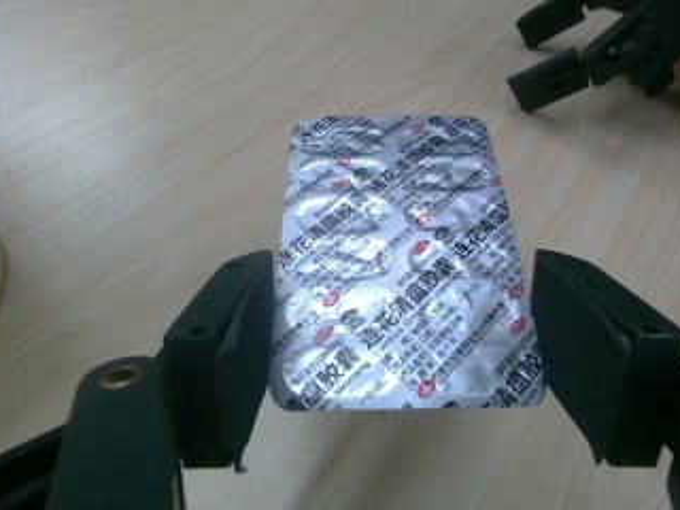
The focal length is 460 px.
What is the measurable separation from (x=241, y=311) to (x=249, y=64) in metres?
0.26

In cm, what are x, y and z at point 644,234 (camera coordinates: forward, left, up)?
(21.5, -14.7, 1.0)

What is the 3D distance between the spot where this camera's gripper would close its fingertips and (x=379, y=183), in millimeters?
27

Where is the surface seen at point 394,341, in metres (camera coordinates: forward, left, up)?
(0.094, -0.011, -0.018)

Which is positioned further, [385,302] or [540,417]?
[540,417]

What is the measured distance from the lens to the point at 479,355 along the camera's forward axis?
0.09 metres

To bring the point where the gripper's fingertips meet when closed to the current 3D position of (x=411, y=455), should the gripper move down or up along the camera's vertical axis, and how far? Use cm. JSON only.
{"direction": "down", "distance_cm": 5.9}

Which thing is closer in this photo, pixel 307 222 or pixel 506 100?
pixel 307 222

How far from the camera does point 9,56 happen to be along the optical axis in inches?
11.68

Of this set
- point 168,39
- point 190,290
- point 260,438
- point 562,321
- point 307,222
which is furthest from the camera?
point 168,39

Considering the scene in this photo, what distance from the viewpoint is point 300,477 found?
0.15 meters

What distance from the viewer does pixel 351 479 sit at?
147mm

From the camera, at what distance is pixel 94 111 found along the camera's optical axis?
10.34 inches

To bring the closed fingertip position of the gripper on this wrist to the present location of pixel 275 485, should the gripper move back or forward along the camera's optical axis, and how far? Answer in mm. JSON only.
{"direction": "forward", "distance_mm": 33}

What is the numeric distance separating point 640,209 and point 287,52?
0.23 metres

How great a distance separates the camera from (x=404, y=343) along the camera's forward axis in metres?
0.09

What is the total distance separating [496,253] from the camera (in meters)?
0.10

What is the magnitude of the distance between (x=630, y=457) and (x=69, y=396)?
167 millimetres

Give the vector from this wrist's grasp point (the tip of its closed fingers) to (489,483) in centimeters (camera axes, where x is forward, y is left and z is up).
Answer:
(3.4, -3.4, -6.7)

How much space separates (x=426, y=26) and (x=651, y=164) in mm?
187

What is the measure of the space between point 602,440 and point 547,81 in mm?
232

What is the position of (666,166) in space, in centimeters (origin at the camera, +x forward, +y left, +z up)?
(24.7, -18.2, 4.9)

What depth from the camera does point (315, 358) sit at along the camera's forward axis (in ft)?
0.31

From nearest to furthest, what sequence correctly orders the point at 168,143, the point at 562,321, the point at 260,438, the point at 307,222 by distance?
1. the point at 562,321
2. the point at 307,222
3. the point at 260,438
4. the point at 168,143

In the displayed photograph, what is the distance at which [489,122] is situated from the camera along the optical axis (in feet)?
0.88

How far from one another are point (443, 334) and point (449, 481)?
79 millimetres

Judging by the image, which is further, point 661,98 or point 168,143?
point 661,98
